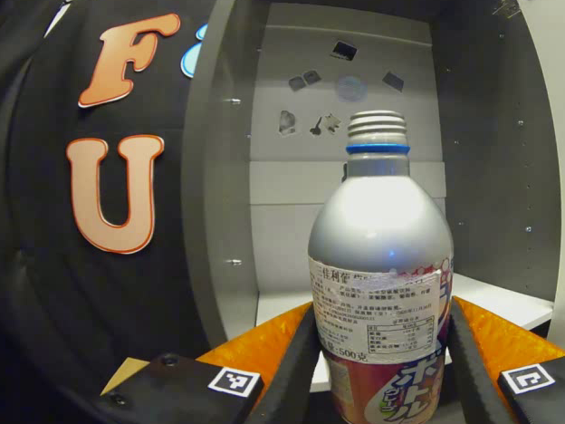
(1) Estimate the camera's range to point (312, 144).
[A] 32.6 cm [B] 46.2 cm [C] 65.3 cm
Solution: [B]
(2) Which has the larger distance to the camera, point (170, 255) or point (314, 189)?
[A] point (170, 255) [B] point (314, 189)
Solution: [A]
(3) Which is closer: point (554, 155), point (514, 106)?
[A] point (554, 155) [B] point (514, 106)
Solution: [A]
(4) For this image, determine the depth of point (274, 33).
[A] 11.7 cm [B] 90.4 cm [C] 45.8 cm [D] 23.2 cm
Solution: [C]
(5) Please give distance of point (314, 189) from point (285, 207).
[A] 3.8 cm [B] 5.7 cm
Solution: [B]
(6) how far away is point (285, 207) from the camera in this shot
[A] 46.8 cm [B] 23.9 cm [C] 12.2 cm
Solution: [A]
